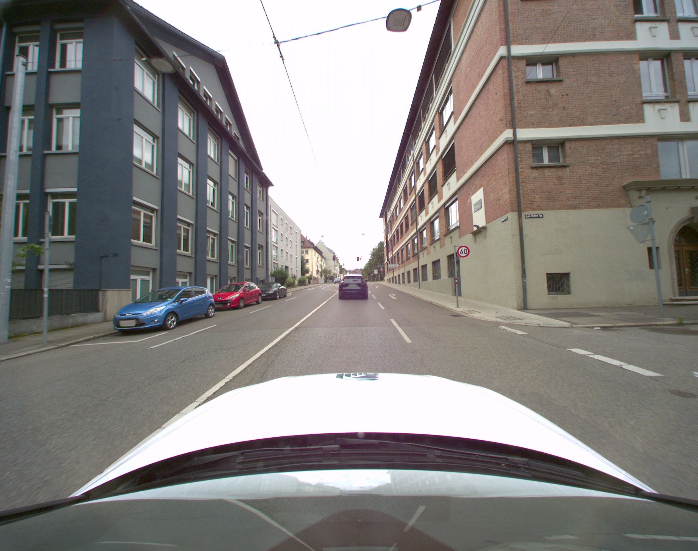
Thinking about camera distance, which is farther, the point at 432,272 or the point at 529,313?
the point at 432,272

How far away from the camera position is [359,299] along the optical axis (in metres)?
17.7

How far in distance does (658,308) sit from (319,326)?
12385 millimetres

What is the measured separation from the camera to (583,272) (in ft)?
35.0

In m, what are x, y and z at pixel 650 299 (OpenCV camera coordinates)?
(11.99, 1.04, 10.56)

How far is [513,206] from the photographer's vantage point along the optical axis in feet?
35.7

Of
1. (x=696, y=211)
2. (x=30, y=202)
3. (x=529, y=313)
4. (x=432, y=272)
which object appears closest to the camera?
(x=529, y=313)

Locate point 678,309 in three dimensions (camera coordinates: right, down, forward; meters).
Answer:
(11.50, 1.26, 9.25)

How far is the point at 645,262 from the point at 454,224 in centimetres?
927

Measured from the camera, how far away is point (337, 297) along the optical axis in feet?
61.4

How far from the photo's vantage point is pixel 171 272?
14.5 meters

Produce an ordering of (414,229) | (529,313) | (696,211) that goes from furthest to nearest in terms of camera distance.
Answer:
(414,229) > (696,211) > (529,313)

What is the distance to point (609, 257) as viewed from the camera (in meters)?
10.7

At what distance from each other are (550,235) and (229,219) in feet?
70.5

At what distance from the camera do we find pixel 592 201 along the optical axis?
35.6 ft

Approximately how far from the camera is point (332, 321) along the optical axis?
8.99 meters

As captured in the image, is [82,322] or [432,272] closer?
[82,322]

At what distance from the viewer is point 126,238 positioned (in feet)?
38.4

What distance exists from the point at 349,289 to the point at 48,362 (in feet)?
41.8

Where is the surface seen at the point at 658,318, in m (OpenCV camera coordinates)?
(9.17, 1.32, 7.87)

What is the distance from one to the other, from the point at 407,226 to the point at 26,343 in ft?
106

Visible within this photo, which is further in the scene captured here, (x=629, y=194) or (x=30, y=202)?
(x=30, y=202)

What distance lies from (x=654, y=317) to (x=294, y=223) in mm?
52672
